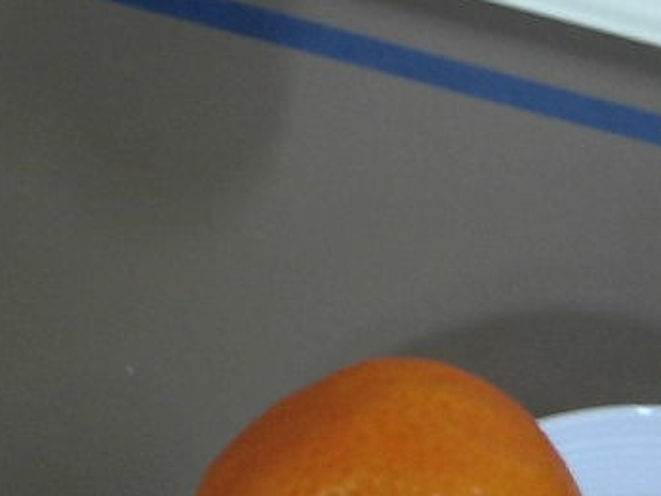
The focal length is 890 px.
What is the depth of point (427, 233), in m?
0.28
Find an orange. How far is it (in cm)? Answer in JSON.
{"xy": [400, 468], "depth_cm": 13.9}
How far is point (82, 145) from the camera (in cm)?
27.1
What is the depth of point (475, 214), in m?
0.28
